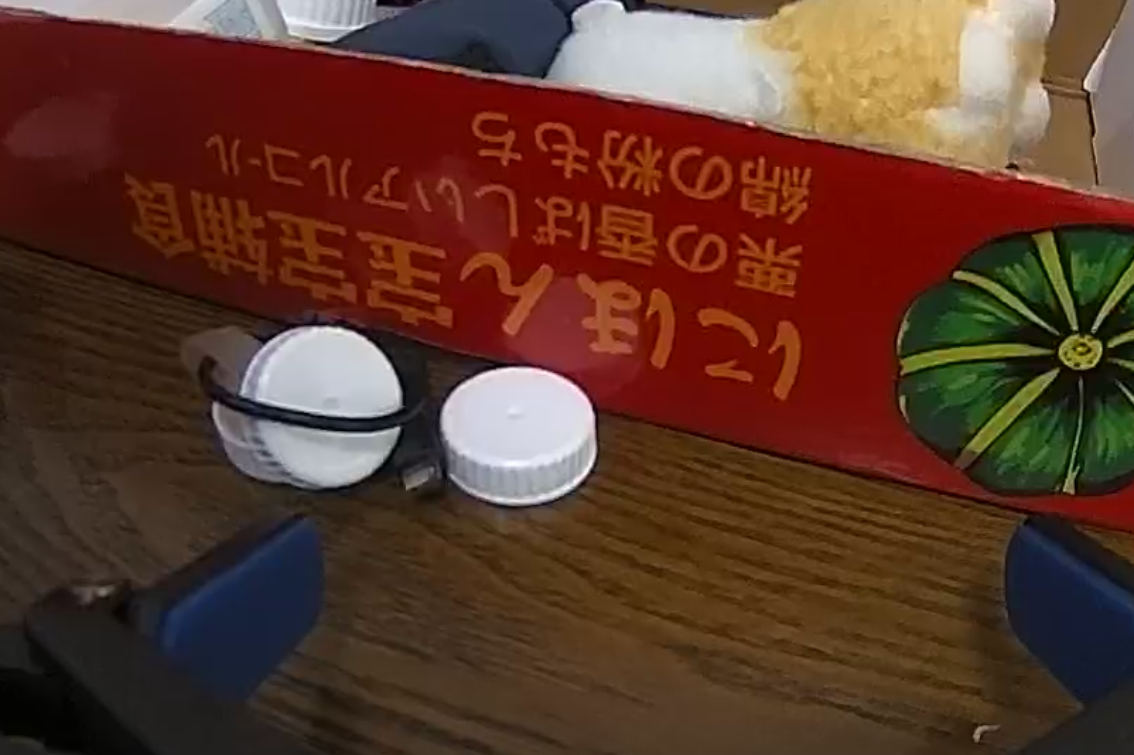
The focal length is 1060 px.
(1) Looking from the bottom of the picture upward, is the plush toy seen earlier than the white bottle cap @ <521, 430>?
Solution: no
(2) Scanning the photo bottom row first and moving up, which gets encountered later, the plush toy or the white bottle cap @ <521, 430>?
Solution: the plush toy
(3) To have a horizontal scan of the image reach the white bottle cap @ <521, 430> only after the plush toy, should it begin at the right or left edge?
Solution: right
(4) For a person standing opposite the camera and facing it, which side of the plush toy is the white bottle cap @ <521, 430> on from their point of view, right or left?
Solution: right
